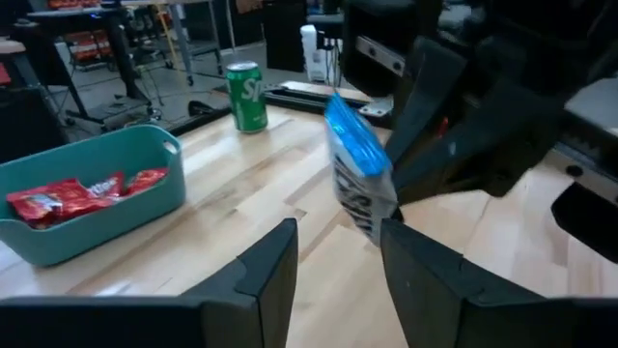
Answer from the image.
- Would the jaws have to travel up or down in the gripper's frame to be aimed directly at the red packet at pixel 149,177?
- To aim directly at the red packet at pixel 149,177, the end effector must shift, in its own frame, down.
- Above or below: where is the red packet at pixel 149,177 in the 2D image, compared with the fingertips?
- The red packet at pixel 149,177 appears above the fingertips in the 2D image.
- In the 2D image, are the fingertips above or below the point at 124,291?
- In the 2D image, the fingertips are above the point at 124,291.
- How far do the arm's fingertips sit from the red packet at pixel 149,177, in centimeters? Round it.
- From the fingertips, the distance to the red packet at pixel 149,177 comes to 40 cm.
